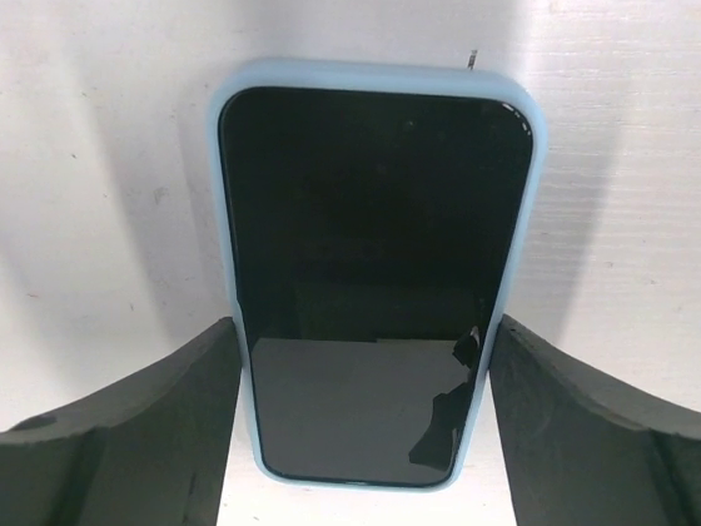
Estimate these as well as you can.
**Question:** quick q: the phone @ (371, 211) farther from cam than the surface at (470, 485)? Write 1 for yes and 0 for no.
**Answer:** 0

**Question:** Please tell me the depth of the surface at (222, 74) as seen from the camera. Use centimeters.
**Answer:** 10.9cm.

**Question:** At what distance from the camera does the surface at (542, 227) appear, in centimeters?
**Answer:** 12.6cm.

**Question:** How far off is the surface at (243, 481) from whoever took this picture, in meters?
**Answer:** 0.203m.

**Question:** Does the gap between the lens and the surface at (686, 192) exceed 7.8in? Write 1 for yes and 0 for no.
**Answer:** 0

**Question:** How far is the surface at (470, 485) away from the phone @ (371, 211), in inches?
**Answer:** 5.4in.

